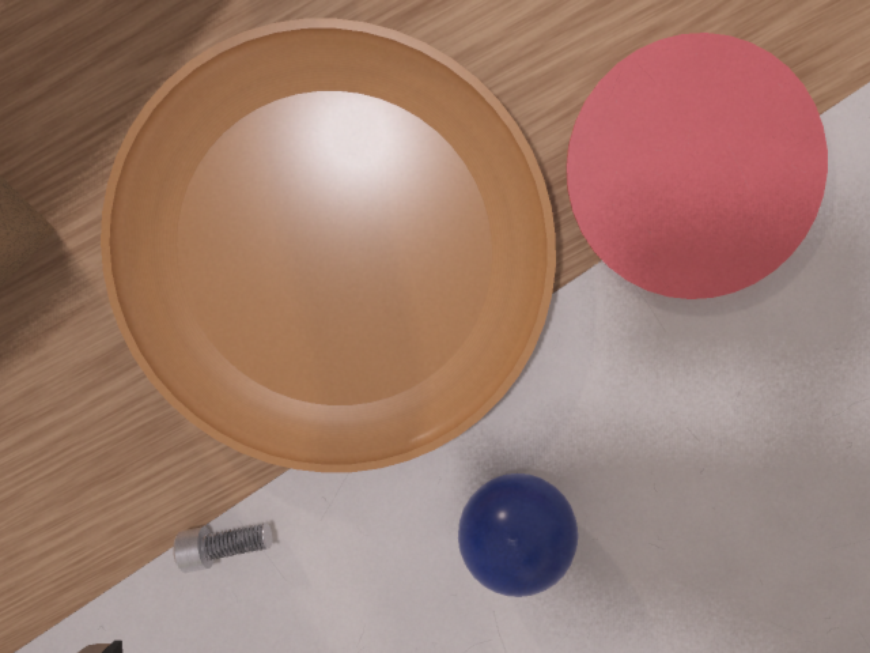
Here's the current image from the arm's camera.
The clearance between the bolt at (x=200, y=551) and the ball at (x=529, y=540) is 7.2 cm.
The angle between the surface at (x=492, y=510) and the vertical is 38°.
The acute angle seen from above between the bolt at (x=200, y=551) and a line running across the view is 12°.
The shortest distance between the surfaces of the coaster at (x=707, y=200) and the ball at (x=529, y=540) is 7.7 cm.
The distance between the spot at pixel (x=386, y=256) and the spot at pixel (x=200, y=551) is 12.8 cm.
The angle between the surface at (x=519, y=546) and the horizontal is 11°.
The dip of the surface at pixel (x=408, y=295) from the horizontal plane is 0°.
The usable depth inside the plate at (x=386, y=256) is 1.1 cm.
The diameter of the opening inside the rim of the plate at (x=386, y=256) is 15.1 cm.
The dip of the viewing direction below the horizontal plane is 80°.
